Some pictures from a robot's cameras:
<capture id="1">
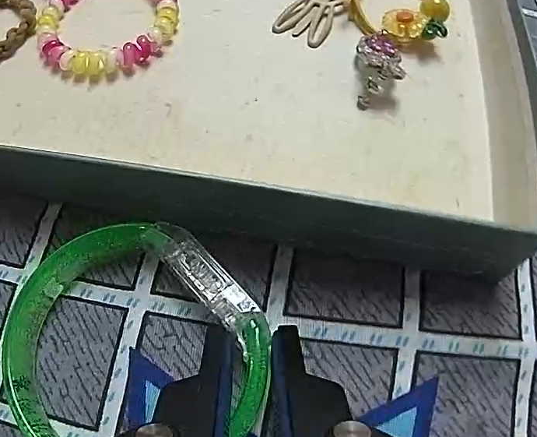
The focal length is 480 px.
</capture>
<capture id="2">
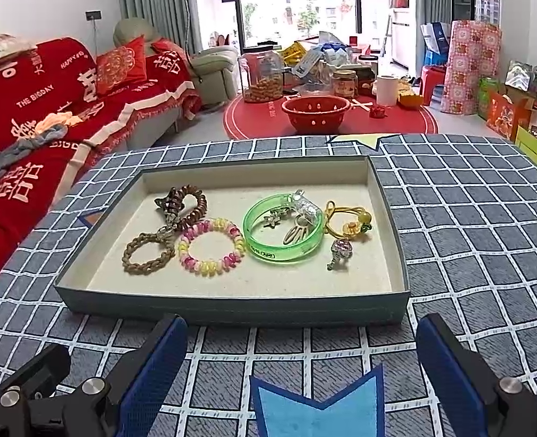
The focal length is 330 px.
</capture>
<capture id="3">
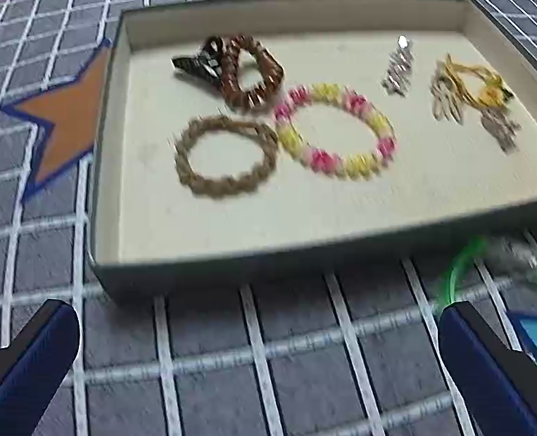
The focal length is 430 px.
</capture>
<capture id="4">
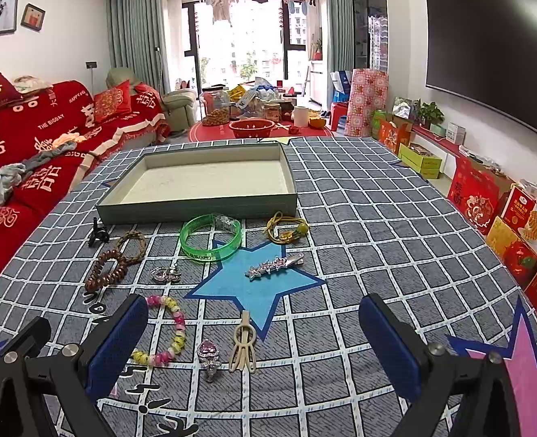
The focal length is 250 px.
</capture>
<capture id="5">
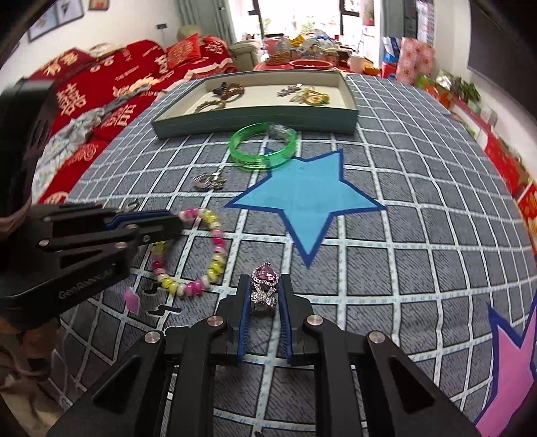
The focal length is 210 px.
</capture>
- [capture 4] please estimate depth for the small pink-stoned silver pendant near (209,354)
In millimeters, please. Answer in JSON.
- {"estimate_mm": 169}
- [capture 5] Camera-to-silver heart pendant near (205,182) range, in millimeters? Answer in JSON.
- {"estimate_mm": 193}
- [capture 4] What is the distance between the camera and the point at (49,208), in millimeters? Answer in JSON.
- {"estimate_mm": 727}
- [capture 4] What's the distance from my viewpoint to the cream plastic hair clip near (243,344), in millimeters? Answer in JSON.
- {"estimate_mm": 180}
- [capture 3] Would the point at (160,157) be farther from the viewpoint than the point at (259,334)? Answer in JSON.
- {"estimate": true}
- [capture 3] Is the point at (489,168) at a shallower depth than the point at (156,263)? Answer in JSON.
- {"estimate": false}
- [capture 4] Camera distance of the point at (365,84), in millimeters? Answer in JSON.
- {"estimate_mm": 2227}
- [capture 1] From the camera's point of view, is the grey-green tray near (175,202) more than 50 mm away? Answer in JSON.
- {"estimate": true}
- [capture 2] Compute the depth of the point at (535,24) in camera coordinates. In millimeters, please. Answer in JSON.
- {"estimate_mm": 1544}
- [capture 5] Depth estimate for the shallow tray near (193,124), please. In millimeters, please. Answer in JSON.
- {"estimate_mm": 245}
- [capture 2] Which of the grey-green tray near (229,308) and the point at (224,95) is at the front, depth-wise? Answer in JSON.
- {"estimate": "grey-green tray near (229,308)"}
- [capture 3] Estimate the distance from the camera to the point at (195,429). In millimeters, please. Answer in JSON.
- {"estimate_mm": 157}
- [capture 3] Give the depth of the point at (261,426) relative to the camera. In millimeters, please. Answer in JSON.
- {"estimate_mm": 159}
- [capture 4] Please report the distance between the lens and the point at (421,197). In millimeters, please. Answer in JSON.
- {"estimate_mm": 378}
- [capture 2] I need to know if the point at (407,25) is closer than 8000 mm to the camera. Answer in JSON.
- {"estimate": true}
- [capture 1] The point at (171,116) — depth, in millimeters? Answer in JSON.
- {"estimate_mm": 163}
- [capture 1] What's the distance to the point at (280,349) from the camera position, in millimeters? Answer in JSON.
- {"estimate_mm": 112}
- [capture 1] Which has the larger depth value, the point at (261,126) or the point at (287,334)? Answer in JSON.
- {"estimate": "point at (261,126)"}
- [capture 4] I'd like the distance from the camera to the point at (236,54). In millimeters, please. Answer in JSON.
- {"estimate_mm": 3902}
